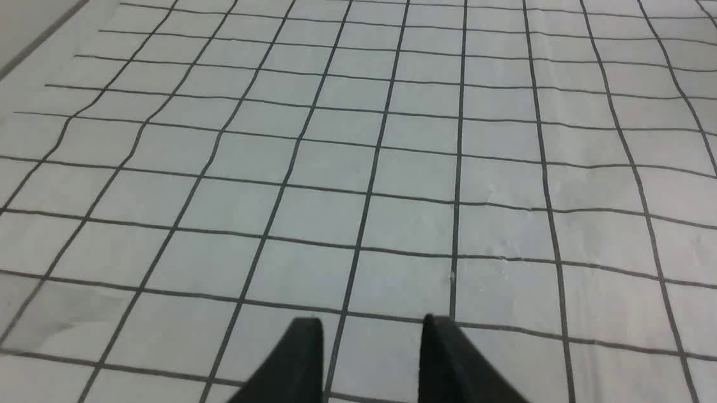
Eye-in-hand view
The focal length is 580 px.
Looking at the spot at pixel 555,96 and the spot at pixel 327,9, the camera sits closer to the spot at pixel 555,96.
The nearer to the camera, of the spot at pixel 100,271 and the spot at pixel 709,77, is the spot at pixel 100,271.
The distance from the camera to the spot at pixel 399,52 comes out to 45.3 centimetres.
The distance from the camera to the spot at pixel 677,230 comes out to 31.2 centimetres.
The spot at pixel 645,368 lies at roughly 25.6 centimetres from the camera.
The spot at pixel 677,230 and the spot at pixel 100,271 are 30.5 centimetres apart.
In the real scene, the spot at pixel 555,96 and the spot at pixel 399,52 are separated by 12.3 centimetres, point to point.
